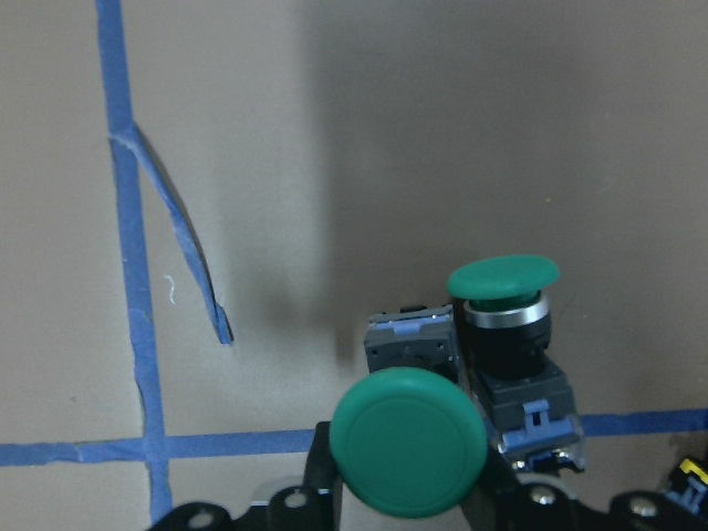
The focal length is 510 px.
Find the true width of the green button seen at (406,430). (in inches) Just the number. 1.5
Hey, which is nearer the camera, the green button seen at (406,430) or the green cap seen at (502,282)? green button
